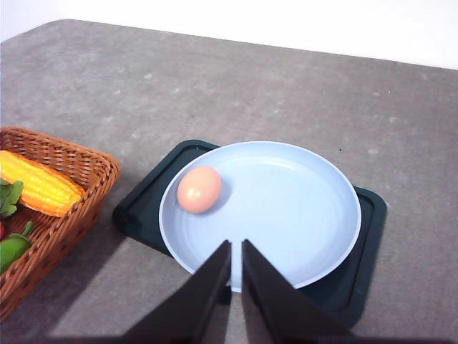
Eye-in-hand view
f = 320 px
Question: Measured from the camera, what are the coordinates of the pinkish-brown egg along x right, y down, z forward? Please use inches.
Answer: [-1.4, 0.7, 13.0]

